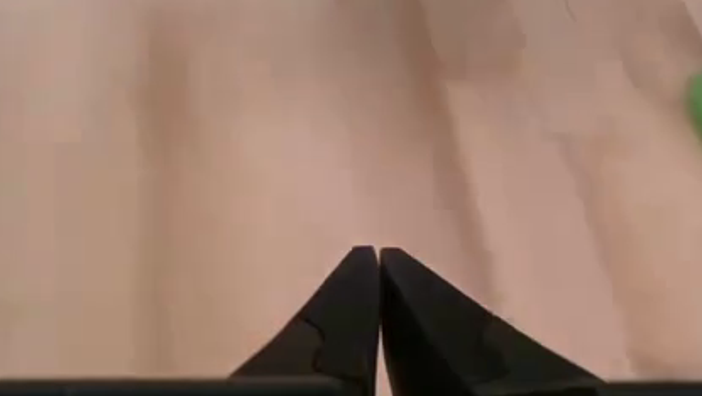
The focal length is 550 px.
From the camera, how far is the surface at (x=278, y=71) in m? 0.264 m.
What's the distance to the surface at (x=112, y=143) from the camera position in m? 0.245 m.
the depth at the surface at (x=611, y=71) in m? 0.274 m.
Camera distance of the surface at (x=449, y=7) in m? 0.285 m.
